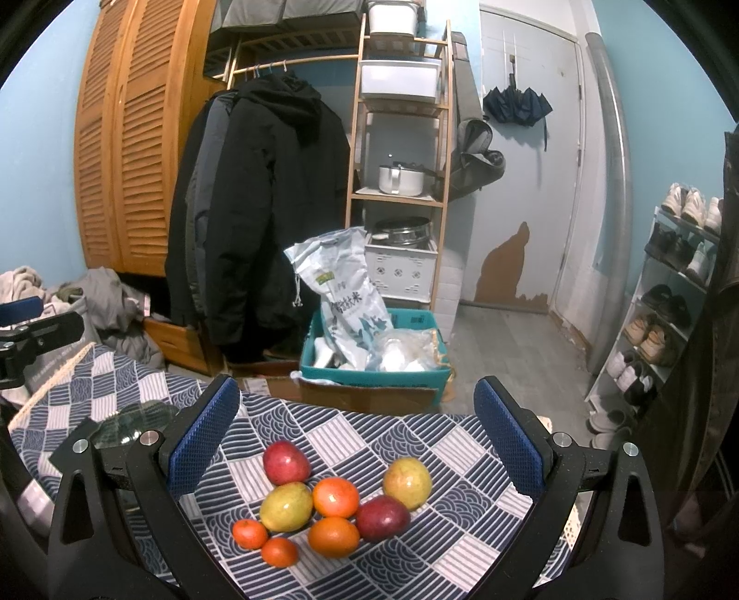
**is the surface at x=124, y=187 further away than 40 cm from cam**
yes

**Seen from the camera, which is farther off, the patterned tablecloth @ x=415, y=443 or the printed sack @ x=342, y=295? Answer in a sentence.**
The printed sack is the more distant one.

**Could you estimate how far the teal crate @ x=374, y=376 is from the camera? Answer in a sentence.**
The camera is 61.7 cm from the teal crate @ x=374, y=376.

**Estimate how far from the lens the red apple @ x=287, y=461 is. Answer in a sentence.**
It's 32.6 cm away.

